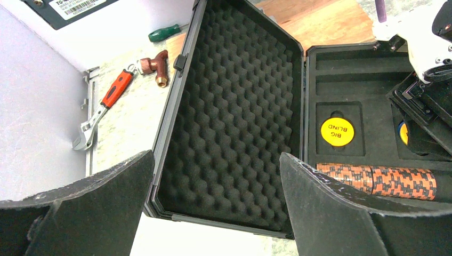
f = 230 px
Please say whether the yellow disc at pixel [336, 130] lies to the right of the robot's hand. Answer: Yes.
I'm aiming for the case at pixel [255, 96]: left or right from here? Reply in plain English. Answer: For alignment with the case at pixel [255, 96], the direction of travel is right.
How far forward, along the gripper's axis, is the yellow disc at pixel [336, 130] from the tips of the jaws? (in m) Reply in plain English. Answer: Along where the gripper points, the separation between its tips and the yellow disc at pixel [336, 130] is 0.149 m.
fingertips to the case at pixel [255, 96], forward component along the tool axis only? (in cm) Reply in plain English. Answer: Looking down the gripper's axis, the fingertips are behind the case at pixel [255, 96] by 17.3 cm.
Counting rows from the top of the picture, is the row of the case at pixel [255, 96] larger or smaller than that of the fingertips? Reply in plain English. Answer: The row number is smaller for the case at pixel [255, 96].
